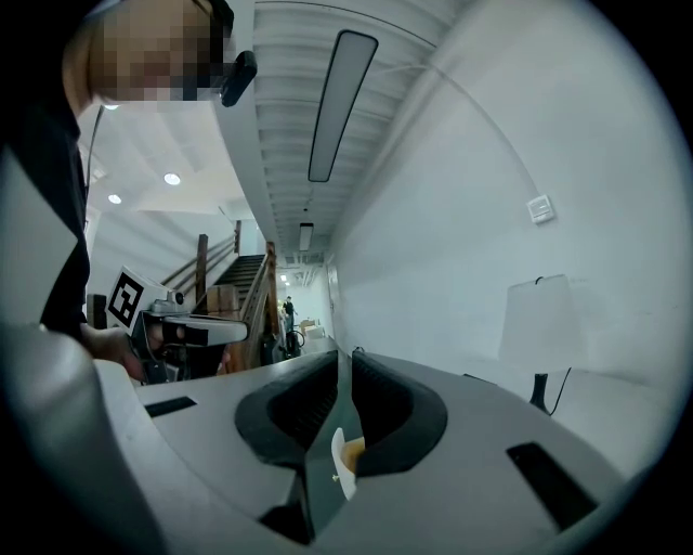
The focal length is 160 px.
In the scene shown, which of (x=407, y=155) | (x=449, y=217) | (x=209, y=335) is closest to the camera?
(x=209, y=335)

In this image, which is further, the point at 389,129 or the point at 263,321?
the point at 263,321

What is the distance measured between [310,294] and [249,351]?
12.541 ft

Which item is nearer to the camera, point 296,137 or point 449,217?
point 449,217

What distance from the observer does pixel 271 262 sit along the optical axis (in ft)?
9.566

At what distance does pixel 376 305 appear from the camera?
5.742ft

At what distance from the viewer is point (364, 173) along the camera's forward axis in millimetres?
1782

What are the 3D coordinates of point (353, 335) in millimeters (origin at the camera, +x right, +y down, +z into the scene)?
(99, 1021, 2556)

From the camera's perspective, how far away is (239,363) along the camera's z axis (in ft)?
2.637

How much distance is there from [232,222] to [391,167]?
15.106 feet

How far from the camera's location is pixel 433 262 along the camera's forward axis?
95.2 centimetres

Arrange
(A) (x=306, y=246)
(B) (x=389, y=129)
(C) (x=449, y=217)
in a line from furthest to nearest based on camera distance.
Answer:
(A) (x=306, y=246)
(B) (x=389, y=129)
(C) (x=449, y=217)

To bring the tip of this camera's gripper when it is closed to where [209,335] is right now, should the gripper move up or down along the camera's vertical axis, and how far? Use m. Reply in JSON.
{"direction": "down", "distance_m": 0.022}

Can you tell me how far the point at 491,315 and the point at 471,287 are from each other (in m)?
0.169

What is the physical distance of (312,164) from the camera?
1.214 metres

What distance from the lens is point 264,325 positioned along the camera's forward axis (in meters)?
2.335

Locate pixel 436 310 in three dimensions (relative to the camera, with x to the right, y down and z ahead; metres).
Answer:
(0.564, 0.238, 0.942)

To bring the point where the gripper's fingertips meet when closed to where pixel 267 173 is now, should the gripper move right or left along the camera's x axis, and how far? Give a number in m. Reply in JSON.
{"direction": "left", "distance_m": 0.919}

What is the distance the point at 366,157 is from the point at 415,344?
1.922 metres

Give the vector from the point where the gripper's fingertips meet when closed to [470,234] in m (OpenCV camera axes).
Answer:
(0.621, -0.243, 0.586)

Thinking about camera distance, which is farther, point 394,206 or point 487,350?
point 394,206

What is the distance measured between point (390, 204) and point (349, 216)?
113.1 cm

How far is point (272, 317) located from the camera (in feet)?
8.779

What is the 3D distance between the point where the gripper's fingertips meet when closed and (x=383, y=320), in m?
1.601

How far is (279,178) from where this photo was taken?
1745 mm

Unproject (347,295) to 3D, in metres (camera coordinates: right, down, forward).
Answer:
(-0.007, 0.386, 2.770)

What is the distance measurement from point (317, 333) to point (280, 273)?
2.115m
